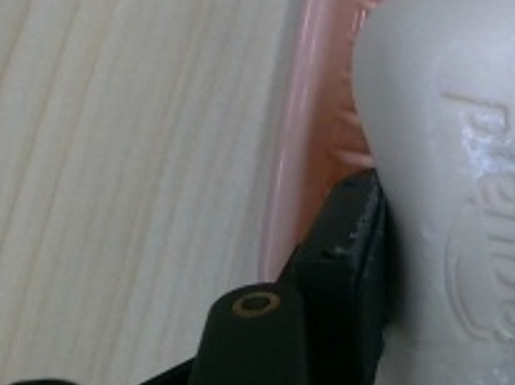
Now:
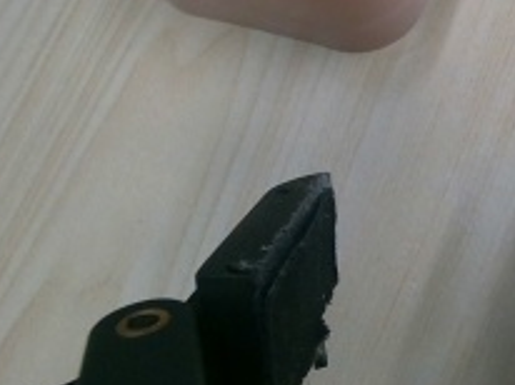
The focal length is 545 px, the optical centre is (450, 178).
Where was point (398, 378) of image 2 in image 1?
out of view
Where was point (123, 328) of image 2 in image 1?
on the gripper
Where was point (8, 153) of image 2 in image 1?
out of view
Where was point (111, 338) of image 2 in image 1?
on the gripper
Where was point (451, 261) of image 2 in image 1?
out of view
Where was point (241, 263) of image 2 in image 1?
on the gripper
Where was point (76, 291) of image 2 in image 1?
out of view
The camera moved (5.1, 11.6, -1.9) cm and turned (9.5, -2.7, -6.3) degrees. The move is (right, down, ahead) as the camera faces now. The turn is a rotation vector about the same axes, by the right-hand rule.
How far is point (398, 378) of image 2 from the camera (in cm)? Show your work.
In image 1: out of view, so can't triangulate
Depth by eye ≈ 14.1 cm
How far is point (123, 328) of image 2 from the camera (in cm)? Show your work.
In image 1: it moves with the camera, so can't triangulate
Depth by eye ≈ 6.5 cm
